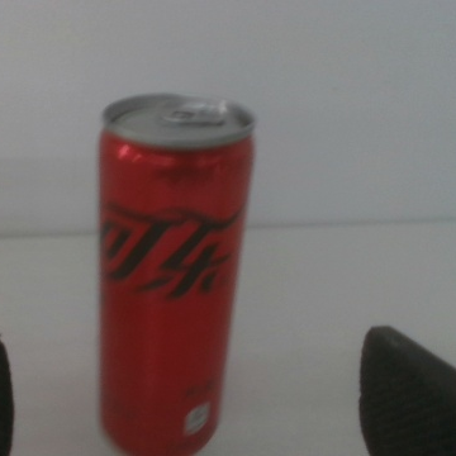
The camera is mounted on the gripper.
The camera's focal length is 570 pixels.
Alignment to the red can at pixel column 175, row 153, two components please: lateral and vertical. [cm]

Left by 0.2 centimetres, up by 2.5 centimetres.

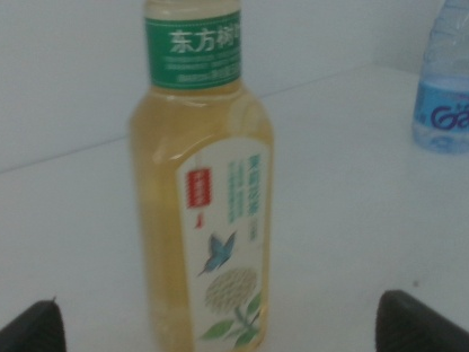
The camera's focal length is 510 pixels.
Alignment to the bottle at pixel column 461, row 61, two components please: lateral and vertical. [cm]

Right by 21.4 centimetres, up by 2.3 centimetres.

